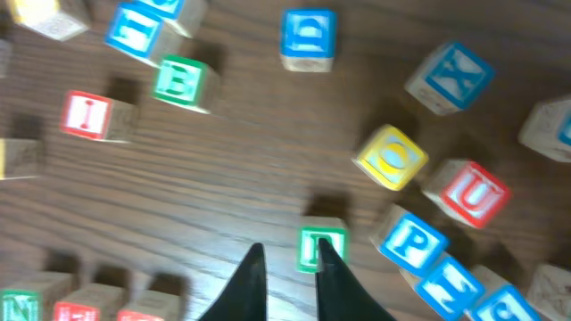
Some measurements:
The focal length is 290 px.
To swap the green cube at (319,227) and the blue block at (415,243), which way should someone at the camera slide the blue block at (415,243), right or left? left
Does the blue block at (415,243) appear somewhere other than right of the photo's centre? no
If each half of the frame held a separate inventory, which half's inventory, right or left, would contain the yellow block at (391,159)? right
